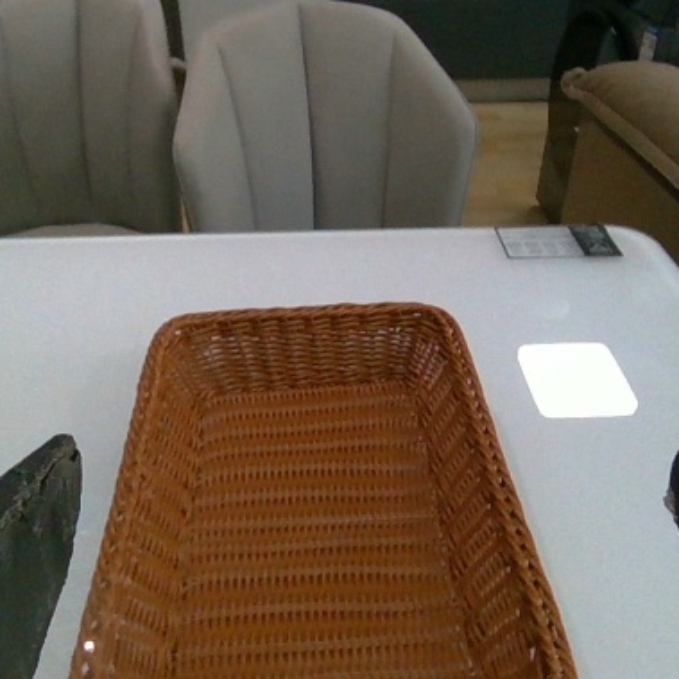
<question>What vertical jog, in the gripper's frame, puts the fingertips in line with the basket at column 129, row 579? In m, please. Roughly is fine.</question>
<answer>Down by 0.26 meters.</answer>
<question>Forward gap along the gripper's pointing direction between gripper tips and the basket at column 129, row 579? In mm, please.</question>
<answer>186 millimeters.</answer>
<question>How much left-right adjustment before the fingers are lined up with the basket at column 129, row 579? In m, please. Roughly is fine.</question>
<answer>Left by 0.11 meters.</answer>
